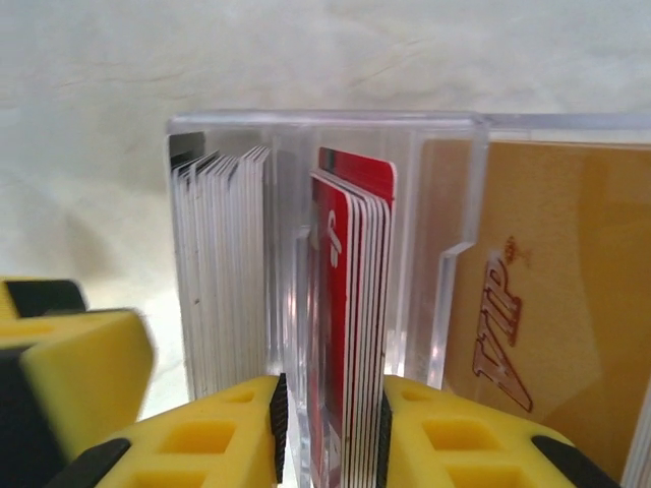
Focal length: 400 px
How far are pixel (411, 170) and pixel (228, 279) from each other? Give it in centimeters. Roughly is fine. 7 cm.
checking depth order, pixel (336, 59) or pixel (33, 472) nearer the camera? Pixel (33, 472).
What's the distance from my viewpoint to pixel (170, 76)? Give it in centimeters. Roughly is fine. 13 cm.
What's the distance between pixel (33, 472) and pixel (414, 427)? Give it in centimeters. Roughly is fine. 6 cm.
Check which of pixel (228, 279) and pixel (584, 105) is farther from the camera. Pixel (584, 105).
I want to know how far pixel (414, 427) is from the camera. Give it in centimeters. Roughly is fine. 7 cm.
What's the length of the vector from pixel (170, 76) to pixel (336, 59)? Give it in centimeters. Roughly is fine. 6 cm.
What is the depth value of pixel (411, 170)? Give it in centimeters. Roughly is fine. 12 cm.
